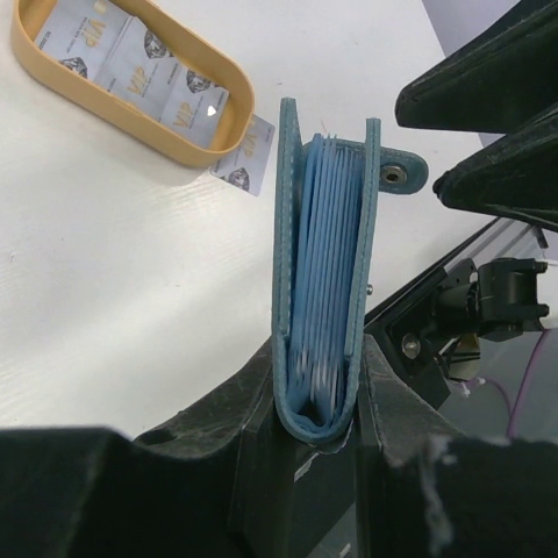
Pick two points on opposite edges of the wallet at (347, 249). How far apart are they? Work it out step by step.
Real span ≈ 6.5 cm
Opposite edges: (339, 437), (353, 142)
Span in the image = √((353 - 339)² + (437 - 142)²) = 295 px
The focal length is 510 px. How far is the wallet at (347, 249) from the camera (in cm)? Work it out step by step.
Depth = focal length × real span / span in the image = 510 × 6.5 / 295 = 11.2 cm
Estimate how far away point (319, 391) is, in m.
0.097
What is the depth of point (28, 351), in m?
0.360
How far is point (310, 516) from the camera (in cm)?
48.3
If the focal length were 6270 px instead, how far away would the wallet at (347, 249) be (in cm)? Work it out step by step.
Depth = focal length × real span / span in the image = 6270 × 6.5 / 295 = 138.2 cm
